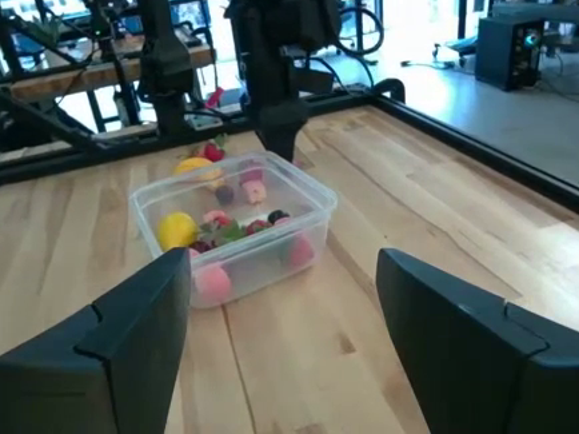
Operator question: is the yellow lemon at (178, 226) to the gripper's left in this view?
yep
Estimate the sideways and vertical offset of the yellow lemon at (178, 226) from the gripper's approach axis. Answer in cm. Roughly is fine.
9 cm left, then 13 cm down
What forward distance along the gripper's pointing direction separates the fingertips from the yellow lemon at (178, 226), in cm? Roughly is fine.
about 30 cm
